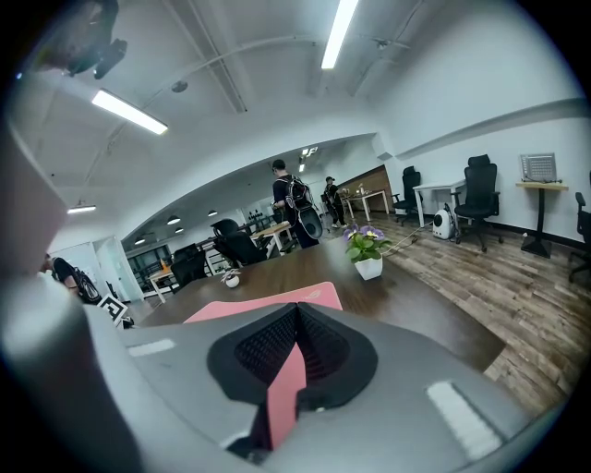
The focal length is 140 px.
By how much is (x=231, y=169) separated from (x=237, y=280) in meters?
2.629

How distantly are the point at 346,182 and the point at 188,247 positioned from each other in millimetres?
5323

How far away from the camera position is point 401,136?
2.021 m

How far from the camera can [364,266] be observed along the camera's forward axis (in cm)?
34.6

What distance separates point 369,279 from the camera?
35.7 cm

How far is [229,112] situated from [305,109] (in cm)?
158.6

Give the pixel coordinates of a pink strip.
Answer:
(287,383)

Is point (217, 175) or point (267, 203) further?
point (267, 203)

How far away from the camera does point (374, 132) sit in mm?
2421

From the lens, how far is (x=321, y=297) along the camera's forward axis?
35.2 centimetres

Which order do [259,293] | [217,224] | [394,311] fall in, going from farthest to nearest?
[217,224] → [259,293] → [394,311]

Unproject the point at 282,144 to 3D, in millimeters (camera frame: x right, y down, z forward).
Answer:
(-319, -1752, 2446)

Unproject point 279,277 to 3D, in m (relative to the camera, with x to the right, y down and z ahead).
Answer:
(-0.079, 0.181, 0.563)

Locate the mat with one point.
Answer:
[316,295]

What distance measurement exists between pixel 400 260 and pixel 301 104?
3323mm

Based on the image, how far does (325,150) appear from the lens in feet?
16.273

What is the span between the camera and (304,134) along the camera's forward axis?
2420 millimetres

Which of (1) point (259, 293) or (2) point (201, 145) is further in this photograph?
(2) point (201, 145)

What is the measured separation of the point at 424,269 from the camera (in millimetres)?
1178
